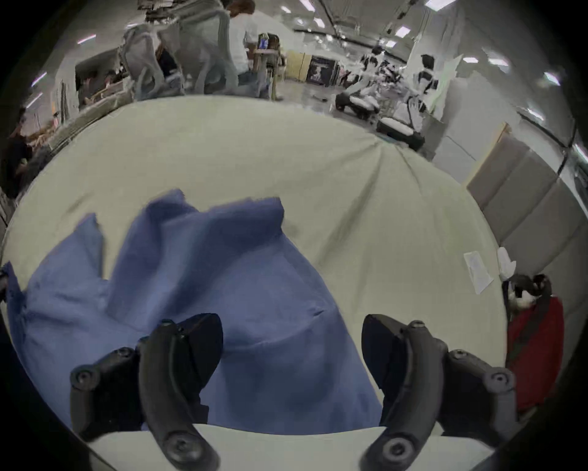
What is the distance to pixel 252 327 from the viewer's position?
0.108 m

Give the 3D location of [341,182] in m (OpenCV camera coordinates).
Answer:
(0.072, -0.080, 0.248)

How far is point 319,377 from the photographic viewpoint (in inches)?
3.70

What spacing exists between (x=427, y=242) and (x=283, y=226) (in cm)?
21.3

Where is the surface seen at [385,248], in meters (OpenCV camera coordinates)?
(0.107, 0.015, 0.187)

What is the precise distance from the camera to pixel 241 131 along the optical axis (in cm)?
30.0

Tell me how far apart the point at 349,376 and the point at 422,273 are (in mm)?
155

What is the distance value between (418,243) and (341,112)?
326.1 cm

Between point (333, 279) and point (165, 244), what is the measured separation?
0.155m

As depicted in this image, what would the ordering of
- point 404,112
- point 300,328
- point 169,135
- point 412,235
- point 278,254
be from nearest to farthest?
point 300,328, point 278,254, point 412,235, point 169,135, point 404,112

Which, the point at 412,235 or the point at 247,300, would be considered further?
the point at 412,235

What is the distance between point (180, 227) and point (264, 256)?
0.080 meters

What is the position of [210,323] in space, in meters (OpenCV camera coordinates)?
(-0.049, 0.051, 0.087)

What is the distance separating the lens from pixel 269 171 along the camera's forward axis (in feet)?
0.758

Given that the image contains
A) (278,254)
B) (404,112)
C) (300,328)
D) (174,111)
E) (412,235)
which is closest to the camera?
(300,328)

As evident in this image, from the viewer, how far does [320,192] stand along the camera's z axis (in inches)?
8.80

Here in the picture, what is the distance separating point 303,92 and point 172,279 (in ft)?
14.847

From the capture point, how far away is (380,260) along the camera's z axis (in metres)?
0.177

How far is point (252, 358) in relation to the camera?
0.096 m

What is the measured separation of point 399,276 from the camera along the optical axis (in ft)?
0.551

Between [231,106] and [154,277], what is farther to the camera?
[231,106]

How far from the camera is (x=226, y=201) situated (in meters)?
0.184

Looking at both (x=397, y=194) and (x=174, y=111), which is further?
(x=174, y=111)
